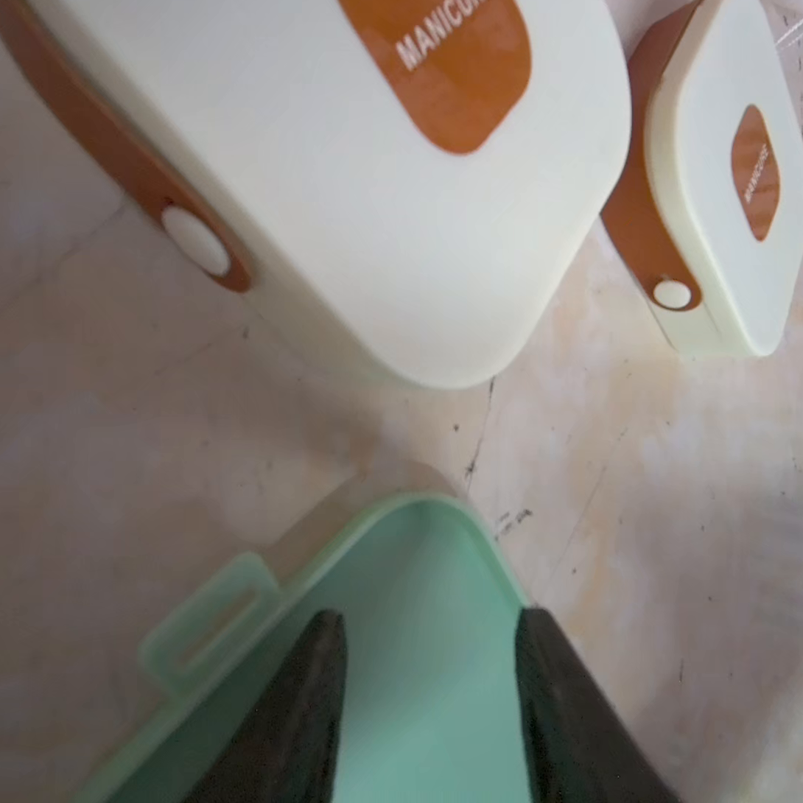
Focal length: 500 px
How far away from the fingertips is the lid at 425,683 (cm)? Something like 2.2 cm.
